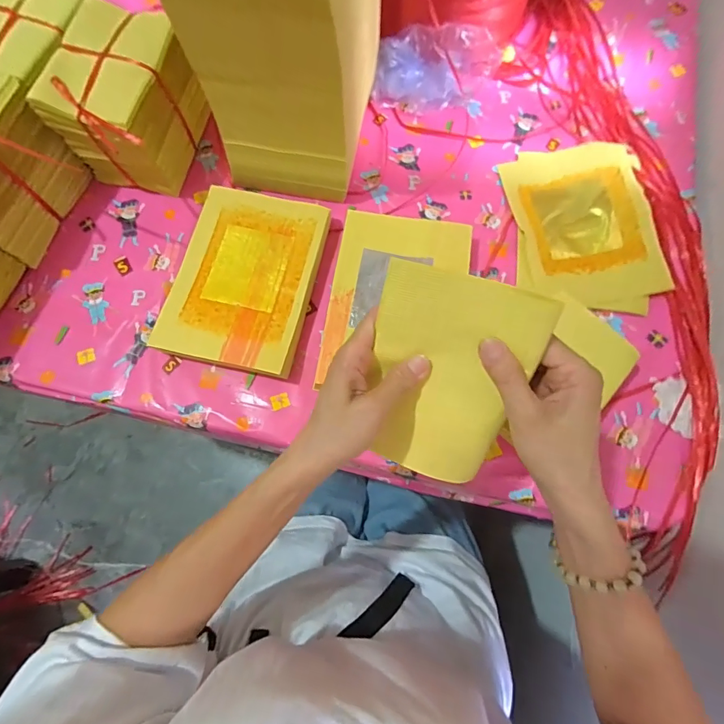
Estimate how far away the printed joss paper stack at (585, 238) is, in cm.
53.0
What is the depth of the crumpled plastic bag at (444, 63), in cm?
59.0
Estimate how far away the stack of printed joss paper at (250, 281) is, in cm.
51.0
